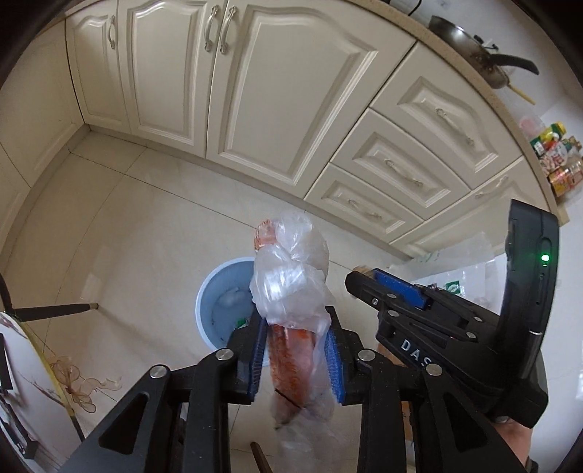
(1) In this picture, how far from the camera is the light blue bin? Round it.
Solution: 53 centimetres, roughly.
